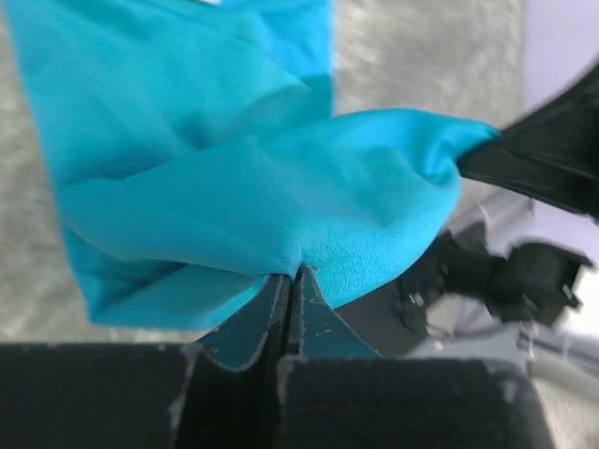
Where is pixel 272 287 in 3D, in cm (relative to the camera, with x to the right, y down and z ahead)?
(-0.7, 1.8, 11.8)

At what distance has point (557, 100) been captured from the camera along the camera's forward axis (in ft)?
0.729

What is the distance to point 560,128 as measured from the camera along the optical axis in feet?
0.731

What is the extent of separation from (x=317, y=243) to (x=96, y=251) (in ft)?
0.467

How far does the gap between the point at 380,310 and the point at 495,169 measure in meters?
0.234

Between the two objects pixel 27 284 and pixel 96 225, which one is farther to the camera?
pixel 27 284

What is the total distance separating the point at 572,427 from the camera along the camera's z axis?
0.758 meters

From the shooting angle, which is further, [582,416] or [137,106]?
[582,416]

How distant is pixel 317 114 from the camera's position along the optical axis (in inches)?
13.17

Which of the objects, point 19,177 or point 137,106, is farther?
point 137,106

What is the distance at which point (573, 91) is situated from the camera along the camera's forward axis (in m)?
0.215

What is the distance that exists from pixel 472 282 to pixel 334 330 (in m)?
0.428

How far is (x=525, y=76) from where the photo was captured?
2.015ft

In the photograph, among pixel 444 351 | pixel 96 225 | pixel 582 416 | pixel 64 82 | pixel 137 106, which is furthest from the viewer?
pixel 582 416

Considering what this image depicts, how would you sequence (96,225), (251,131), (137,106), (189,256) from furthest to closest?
1. (251,131)
2. (137,106)
3. (96,225)
4. (189,256)

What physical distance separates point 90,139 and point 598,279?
0.446m

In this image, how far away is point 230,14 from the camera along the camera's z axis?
0.274 meters

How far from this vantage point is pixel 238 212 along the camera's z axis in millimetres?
177

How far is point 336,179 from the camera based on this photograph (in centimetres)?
21.7

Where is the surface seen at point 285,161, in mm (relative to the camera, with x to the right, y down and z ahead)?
(-7, -34, 227)

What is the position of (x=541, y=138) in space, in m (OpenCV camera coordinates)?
(0.137, -0.049, 0.230)

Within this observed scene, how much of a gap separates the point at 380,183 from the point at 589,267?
31.2 cm

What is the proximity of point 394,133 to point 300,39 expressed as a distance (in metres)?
0.122
